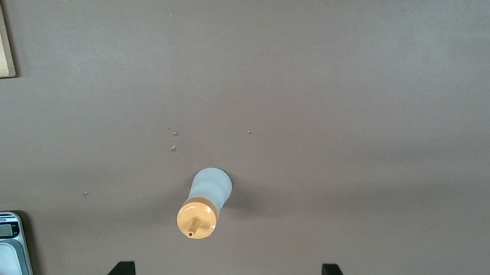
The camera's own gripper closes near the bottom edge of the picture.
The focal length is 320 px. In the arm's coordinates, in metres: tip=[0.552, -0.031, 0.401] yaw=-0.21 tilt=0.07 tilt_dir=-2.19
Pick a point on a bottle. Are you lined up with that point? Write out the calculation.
Bottle: pixel (210, 190)
Spot straight below the gripper: (249, 148)
Gap right in the image ≈ -0.058 m
Gap up in the image ≈ -0.050 m
Image right, in the arm's axes = (cos(yaw), sin(yaw)) = (cos(-0.21), sin(-0.21)) = (0.978, -0.208)
Image up, in the arm's axes = (-sin(yaw), cos(yaw)) = (0.208, 0.978)
Move = gap right × image right + gap up × image up = -0.058 × (0.978, -0.208) + (-0.050) × (0.208, 0.978) = (-0.067, -0.037) m
Goal = tip + move = (0.552, -0.031) + (-0.067, -0.037) = (0.485, -0.068) m
Length of the move = √((-0.067)² + (-0.037)²) = 0.077 m
Lined up (within 0.02 m)? 0.077 ≥ 0.02, so no
